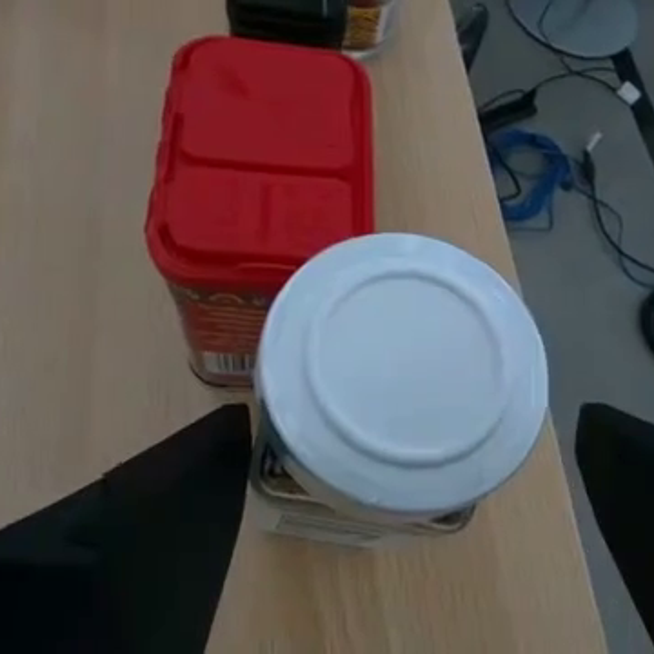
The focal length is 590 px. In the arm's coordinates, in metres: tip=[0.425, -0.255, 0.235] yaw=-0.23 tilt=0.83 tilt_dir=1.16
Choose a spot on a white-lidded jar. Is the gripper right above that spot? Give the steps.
White-lidded jar: pixel (398, 371)
Spot straight below the gripper: (416, 430)
Error right in the image: about -0.009 m
Error up in the image: about 0.002 m
Image right, in the arm's axes = (cos(yaw), sin(yaw)) = (cos(-0.23), sin(-0.23)) = (0.974, -0.228)
Image up, in the arm's axes = (-sin(yaw), cos(yaw)) = (0.228, 0.974)
Move = error right * image right + error up * image up = -0.009 * (0.974, -0.228) + 0.002 * (0.228, 0.974) = (-0.008, 0.004) m
Goal = tip + move = (0.425, -0.255) + (-0.008, 0.004) = (0.417, -0.251) m
Distance to move = sqrt((-0.008)^2 + 0.004^2) = 0.009 m
Lined up (within 0.02 m)? 0.009 < 0.02, so yes
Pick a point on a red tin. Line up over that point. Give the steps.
Red tin: pixel (258, 173)
Spot straight below the gripper: (416, 430)
Error right in the image: about -0.033 m
Error up in the image: about 0.056 m
Image right, in the arm's axes = (cos(yaw), sin(yaw)) = (cos(-0.23), sin(-0.23)) = (0.974, -0.228)
Image up, in the arm's axes = (-sin(yaw), cos(yaw)) = (0.228, 0.974)
Move = error right * image right + error up * image up = -0.033 * (0.974, -0.228) + 0.056 * (0.228, 0.974) = (-0.019, 0.062) m
Goal = tip + move = (0.425, -0.255) + (-0.019, 0.062) = (0.406, -0.193) m
Distance to move = sqrt((-0.019)^2 + 0.062^2) = 0.065 m
Lined up before moving (within 0.02 m)? 0.065 >= 0.02, so no
